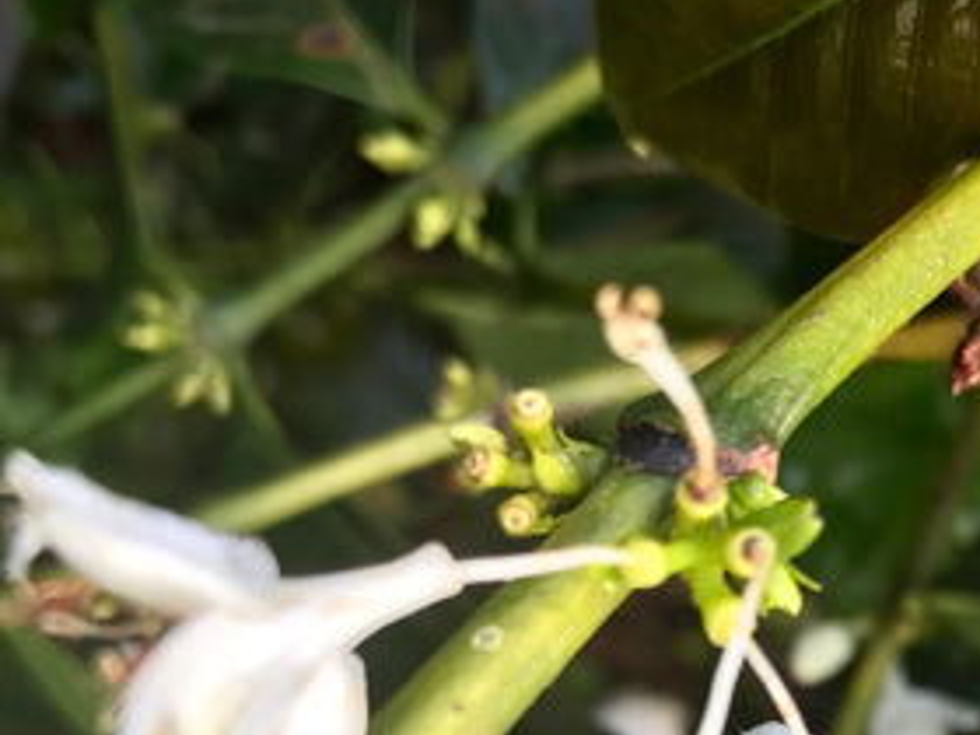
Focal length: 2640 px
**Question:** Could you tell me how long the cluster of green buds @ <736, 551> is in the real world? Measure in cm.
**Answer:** 1.2 cm

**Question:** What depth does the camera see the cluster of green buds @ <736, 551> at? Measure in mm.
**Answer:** 155 mm

